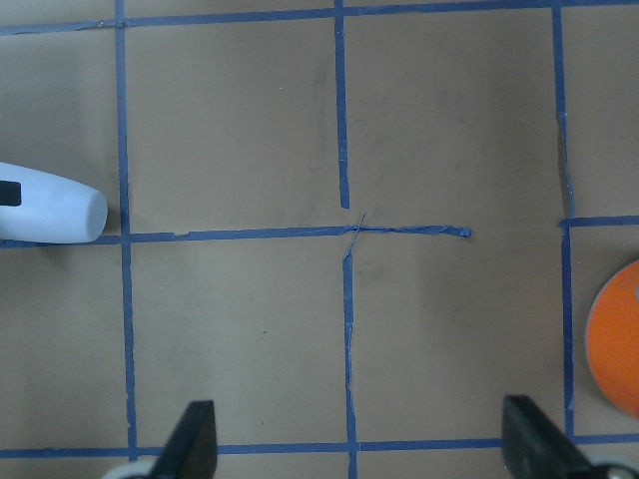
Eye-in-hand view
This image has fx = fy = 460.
1. The spot at (x=507, y=412) and the spot at (x=390, y=266): which is further from the camera? Reply in plain English.
Probably the spot at (x=390, y=266).
2. The spot at (x=62, y=339) and the spot at (x=620, y=300): which is further from the camera? Reply in plain English.
Probably the spot at (x=62, y=339).
3. Compute the depth of the spot at (x=163, y=422) in camera coordinates. I need it in inches. Round it. Reply in plain English.
I'd say 20in.
4. Could you tell me how far apart the spot at (x=507, y=412) and the spot at (x=437, y=452) really are, in inches? Round it. Reply in plain English.
I'd say 16in.
5. The spot at (x=280, y=392) from the spot at (x=163, y=422), distance, in inches? Round it. Reply in plain English.
5in or so.
6. how far away is the spot at (x=437, y=452) from the camera in this shot
I need it in inches. Round it. Reply in plain English.
It's 20in away.
7. what is distance between the spot at (x=390, y=266) and the spot at (x=620, y=300)
I need it in inches. Round it. Reply in plain English.
I'd say 9in.
8. Is the spot at (x=280, y=392) nearer than 40in to the camera or not? (Y/N)
Y
